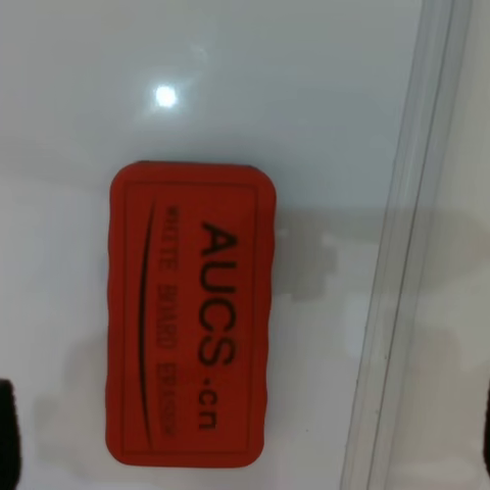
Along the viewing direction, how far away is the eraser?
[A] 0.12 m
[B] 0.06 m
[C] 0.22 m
C
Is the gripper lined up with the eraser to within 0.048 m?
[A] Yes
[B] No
A
